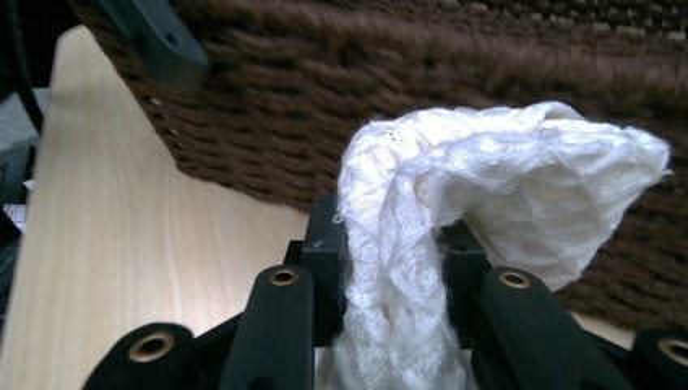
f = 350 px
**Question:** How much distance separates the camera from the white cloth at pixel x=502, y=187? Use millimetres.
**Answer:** 72 mm

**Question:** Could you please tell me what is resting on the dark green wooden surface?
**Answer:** The wooden surface is actually a light tan colour rather than dark green, and a brown woven basket is on it.

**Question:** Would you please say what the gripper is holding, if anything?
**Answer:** The gripper is holding a piece of white, textured fabric that looks knitted or crocheted.

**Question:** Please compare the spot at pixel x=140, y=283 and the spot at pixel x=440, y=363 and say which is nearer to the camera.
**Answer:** the spot at pixel x=440, y=363

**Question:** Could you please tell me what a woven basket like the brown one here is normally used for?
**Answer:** It is normally used for storing or carrying things.

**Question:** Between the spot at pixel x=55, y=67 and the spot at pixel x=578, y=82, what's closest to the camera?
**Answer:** the spot at pixel x=578, y=82

